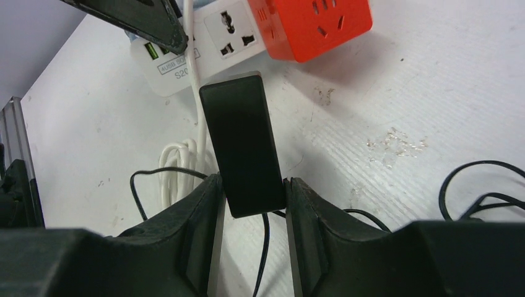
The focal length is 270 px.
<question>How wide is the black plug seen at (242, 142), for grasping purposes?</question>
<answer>0.03m</answer>
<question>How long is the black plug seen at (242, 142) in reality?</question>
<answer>0.07m</answer>
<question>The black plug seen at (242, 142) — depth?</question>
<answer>0.13m</answer>
